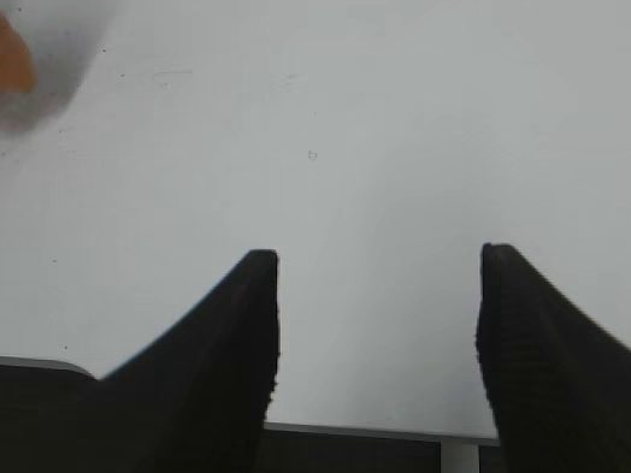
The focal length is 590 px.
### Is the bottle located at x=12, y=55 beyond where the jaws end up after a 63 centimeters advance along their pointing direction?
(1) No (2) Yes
(1) No

